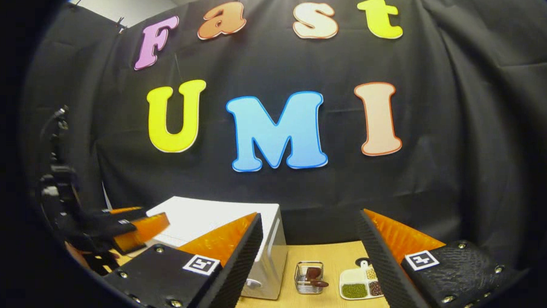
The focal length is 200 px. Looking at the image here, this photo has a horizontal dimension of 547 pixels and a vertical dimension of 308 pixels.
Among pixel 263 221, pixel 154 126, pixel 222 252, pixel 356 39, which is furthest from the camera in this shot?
pixel 154 126

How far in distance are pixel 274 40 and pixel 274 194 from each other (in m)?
0.645

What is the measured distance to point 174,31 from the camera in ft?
2.135

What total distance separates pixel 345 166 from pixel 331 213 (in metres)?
0.206

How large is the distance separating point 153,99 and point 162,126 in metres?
0.153

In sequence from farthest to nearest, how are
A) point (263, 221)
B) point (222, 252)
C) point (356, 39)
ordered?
1. point (356, 39)
2. point (263, 221)
3. point (222, 252)

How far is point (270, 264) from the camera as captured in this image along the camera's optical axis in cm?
38.9

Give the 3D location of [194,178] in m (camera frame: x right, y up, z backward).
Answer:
(-0.315, -0.113, -0.716)

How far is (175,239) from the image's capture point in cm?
37.9

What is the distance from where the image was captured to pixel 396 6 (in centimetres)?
50.4

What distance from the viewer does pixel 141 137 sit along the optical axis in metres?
0.726

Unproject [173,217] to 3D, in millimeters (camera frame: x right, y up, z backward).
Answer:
(-306, -220, -495)

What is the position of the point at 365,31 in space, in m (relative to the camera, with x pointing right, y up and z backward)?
(0.351, 0.554, -0.562)

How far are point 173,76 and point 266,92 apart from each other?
0.426 meters

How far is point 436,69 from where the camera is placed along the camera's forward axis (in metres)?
0.497

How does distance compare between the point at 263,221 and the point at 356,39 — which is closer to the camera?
the point at 263,221

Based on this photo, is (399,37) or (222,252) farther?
(399,37)

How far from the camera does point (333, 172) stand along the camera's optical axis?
641 millimetres

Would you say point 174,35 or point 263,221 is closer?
point 263,221

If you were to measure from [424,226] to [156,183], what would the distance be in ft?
3.834

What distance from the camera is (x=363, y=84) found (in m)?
0.593

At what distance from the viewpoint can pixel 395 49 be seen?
0.552 meters

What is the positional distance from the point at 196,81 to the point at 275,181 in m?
0.519
